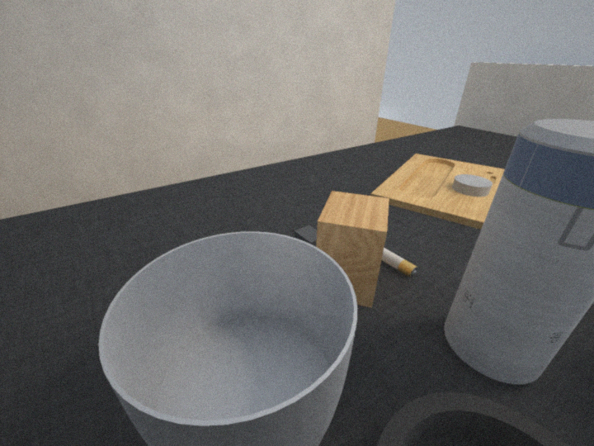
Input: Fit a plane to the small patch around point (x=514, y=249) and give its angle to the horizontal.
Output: about 90 degrees
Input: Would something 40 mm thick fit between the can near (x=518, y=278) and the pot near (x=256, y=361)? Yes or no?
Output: yes
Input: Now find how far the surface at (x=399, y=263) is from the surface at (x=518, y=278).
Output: about 111 mm
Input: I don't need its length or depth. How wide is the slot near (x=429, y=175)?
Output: about 45 mm
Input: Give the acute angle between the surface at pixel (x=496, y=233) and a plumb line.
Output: about 0 degrees
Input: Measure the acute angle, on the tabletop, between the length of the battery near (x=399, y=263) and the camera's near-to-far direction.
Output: about 38 degrees
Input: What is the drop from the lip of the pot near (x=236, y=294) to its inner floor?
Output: about 64 mm
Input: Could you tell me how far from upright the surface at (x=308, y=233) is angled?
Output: about 90 degrees
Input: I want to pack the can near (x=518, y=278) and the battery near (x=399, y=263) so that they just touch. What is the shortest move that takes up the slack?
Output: about 43 mm
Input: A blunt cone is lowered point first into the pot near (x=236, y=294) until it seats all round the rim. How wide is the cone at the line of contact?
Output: about 101 mm
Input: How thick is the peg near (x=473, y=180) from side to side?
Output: about 43 mm
